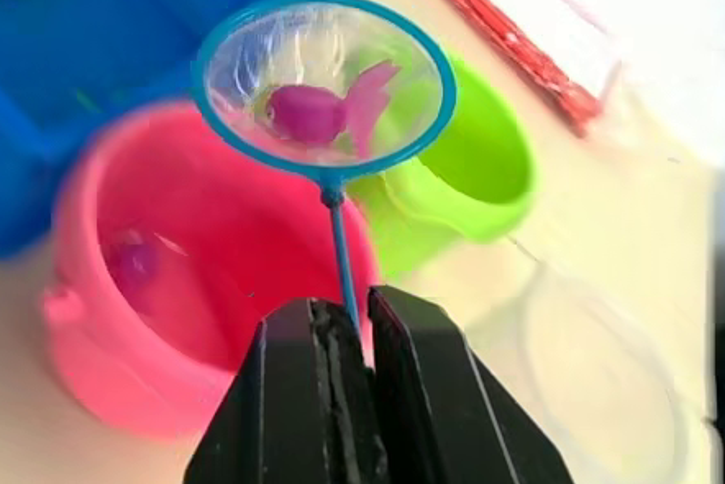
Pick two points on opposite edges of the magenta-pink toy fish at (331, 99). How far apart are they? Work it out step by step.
True size ~ 3.0 cm
Endpoints: (278, 88), (382, 110)
Size in the image = sqrt((382 - 278)**2 + (110 - 88)**2) = 106 px
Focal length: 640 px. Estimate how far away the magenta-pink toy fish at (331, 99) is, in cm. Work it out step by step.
Distance from the camera = focal length * true size / size in the image = 640 * 3.0 / 106 = 18.1 cm
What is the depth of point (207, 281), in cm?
28.1
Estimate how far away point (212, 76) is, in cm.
17.5
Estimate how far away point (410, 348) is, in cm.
7.1
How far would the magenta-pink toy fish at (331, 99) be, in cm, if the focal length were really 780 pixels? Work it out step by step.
Distance from the camera = focal length * true size / size in the image = 780 * 3.0 / 106 = 22.1 cm
